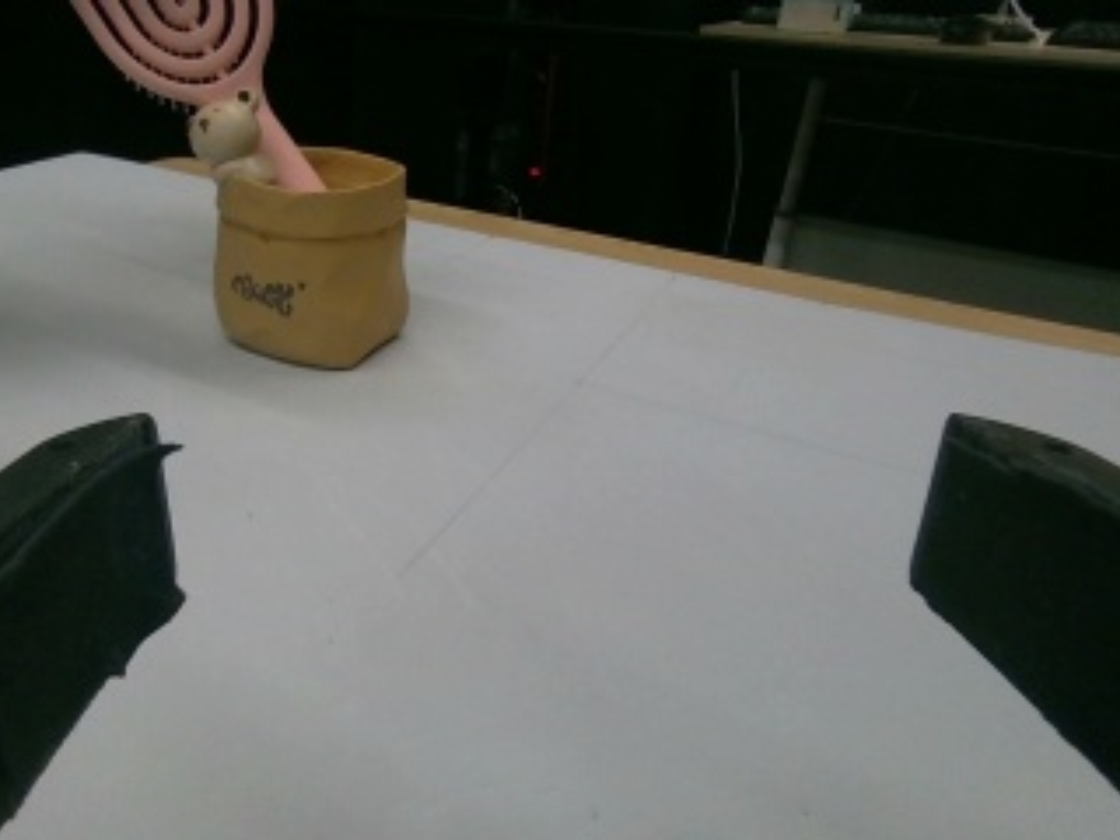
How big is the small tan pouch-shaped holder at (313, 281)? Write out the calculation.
Physical span ≈ 7.5 cm
Opposite edges: (218, 257), (400, 257)
Span in the image = 400 − 218 = 182 px
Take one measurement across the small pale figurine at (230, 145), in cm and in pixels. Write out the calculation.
Physical span ≈ 2.5 cm
Opposite edges: (222, 103), (235, 172)
Span in the image = √((235 − 222)² + (172 − 103)²) = 70 px
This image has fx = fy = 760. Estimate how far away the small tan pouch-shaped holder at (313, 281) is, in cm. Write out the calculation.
Distance = focal length × physical span ÷ span in the image = 760 × 7.5 ÷ 182 = 31.3 cm
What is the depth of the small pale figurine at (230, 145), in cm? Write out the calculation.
Distance = focal length × physical span ÷ span in the image = 760 × 2.5 ÷ 70 = 27.1 cm
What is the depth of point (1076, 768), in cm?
17.2
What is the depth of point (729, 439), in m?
0.285
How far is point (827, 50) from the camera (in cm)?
98.9
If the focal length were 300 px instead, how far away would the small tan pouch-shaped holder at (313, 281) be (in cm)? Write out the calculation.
Distance = focal length × physical span ÷ span in the image = 300 × 7.5 ÷ 182 = 12.4 cm
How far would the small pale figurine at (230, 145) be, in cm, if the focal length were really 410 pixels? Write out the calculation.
Distance = focal length × physical span ÷ span in the image = 410 × 2.5 ÷ 70 = 14.6 cm
